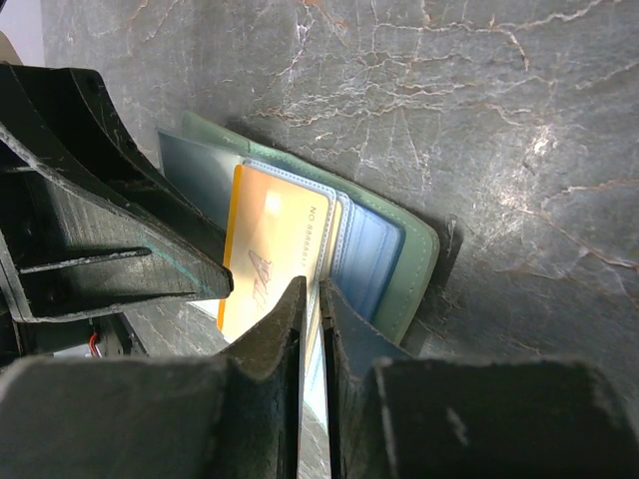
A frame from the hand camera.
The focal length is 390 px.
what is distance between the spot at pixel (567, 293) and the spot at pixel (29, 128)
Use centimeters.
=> Around 18.4 cm
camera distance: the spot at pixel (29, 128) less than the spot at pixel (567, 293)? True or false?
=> False
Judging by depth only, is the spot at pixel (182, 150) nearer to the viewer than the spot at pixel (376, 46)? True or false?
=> False
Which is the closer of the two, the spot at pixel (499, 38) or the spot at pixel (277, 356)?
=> The spot at pixel (277, 356)
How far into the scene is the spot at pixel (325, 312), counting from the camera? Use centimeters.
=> Around 10.7 cm
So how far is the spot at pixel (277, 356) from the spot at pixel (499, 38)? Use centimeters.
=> Around 9.8 cm
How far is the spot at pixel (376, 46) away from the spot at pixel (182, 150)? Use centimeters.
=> Around 13.3 cm
